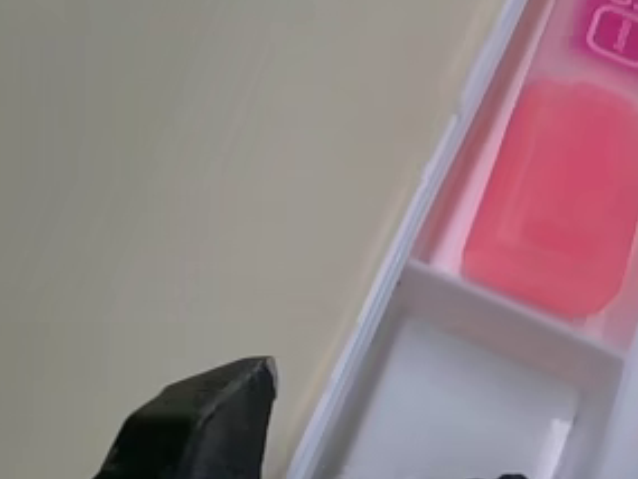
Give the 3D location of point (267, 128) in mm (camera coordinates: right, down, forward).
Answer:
(-9, -20, 164)

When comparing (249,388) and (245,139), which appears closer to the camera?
(249,388)

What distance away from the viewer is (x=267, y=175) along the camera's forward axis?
0.16 metres

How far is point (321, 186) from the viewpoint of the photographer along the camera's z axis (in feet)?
0.52

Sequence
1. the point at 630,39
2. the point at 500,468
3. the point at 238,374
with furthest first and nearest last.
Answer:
the point at 630,39
the point at 500,468
the point at 238,374

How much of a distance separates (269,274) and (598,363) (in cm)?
5.7

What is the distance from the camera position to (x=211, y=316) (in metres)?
0.15

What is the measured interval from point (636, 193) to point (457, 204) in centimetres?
3.3

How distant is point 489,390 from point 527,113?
55 millimetres

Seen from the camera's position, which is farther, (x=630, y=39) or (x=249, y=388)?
(x=630, y=39)

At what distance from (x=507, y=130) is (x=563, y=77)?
1.7cm

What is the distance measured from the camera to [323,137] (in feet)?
0.54

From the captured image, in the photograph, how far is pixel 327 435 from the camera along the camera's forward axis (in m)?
0.14

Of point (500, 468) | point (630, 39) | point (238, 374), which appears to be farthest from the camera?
point (630, 39)

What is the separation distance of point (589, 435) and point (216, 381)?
71mm

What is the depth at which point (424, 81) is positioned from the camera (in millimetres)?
171

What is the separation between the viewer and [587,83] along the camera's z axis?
0.17 meters

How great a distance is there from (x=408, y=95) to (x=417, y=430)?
0.217 ft

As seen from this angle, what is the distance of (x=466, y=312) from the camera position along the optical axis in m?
0.15

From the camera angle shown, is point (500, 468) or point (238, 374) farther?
point (500, 468)

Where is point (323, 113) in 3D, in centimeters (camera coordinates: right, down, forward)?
(0.1, -2.3, 16.6)

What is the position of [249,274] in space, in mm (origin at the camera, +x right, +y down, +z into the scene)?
(-11, 6, 151)

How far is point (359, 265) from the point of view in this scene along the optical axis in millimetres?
153
